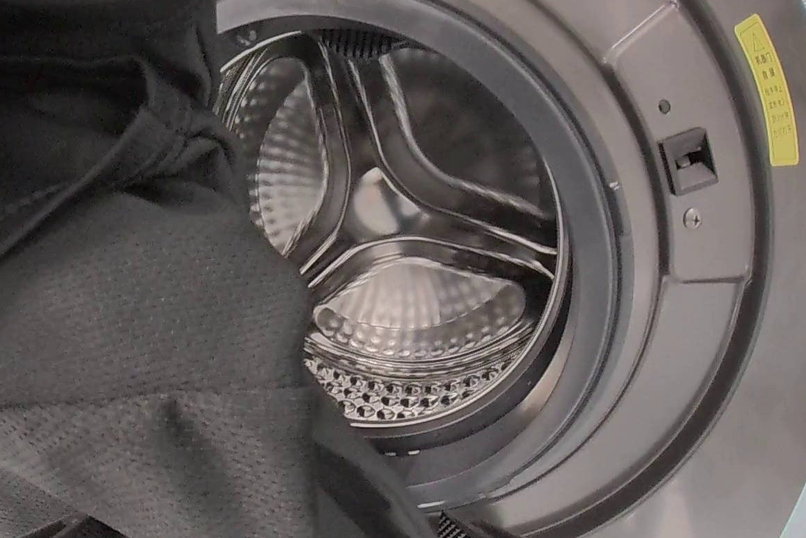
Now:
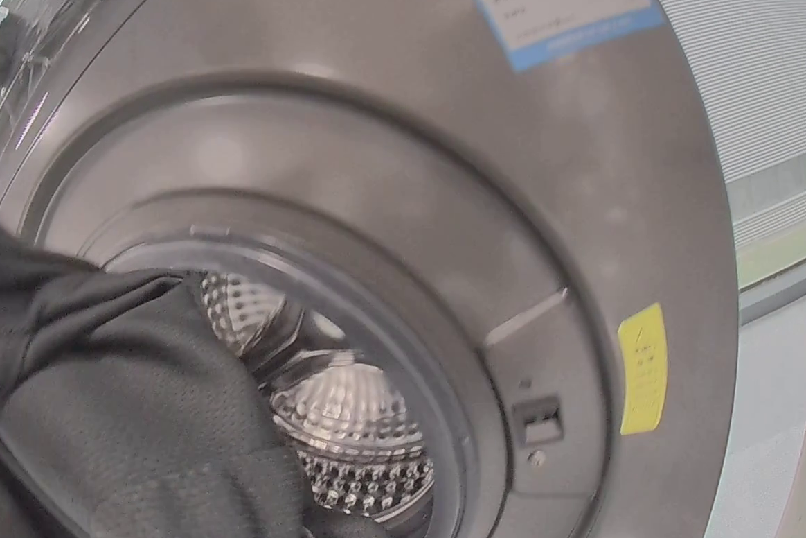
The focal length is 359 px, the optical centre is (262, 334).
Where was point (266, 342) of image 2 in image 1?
[305, 246]
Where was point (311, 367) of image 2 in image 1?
[354, 270]
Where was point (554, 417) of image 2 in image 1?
[701, 155]
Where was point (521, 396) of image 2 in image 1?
[662, 127]
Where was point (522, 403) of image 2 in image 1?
[664, 140]
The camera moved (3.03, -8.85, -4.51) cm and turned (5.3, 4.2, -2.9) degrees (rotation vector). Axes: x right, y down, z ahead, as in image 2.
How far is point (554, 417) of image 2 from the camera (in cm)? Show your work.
In image 1: (701, 155)
Lens distortion: too large to triangulate
Depth by eye ≈ 13.0 cm
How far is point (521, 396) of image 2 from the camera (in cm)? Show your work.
In image 1: (662, 127)
Lens distortion: too large to triangulate
Depth by eye ≈ 13.6 cm
